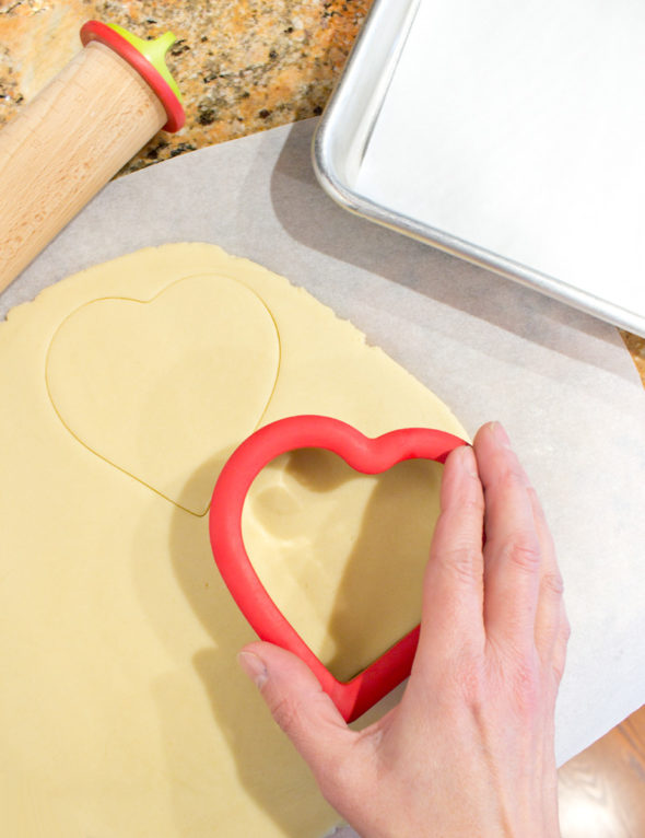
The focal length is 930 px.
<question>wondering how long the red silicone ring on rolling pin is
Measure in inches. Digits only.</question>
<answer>2.4</answer>
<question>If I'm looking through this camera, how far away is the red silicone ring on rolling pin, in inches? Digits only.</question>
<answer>16.4</answer>
